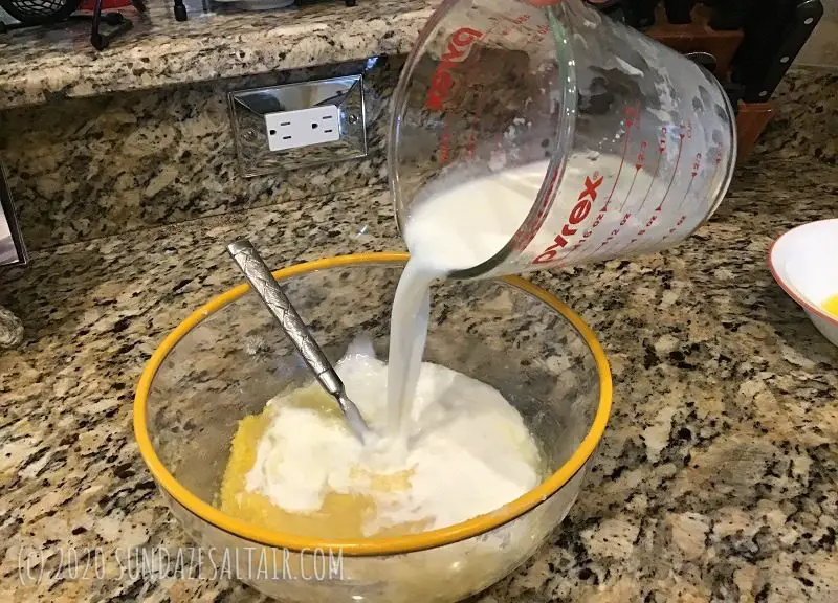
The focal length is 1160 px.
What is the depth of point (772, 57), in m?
0.888
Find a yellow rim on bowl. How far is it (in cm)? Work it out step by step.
Position in the image: (365, 542)
Edges: (134, 433), (599, 433)
Span in the image = 599 - 134 = 465 px
True span ≈ 23.8 cm
Depth = focal length * true span / span in the image = 1160 * 23.8 / 465 = 59.4 cm
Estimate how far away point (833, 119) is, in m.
1.035
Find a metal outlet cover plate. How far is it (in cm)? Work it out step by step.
Position in the image: (295, 101)
Edges: (234, 136), (365, 111)
Span in the image = sqrt((365 - 234)^2 + (136 - 111)^2) = 133 px
True span ≈ 10.6 cm
Depth = focal length * true span / span in the image = 1160 * 10.6 / 133 = 92.5 cm
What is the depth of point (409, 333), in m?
0.730
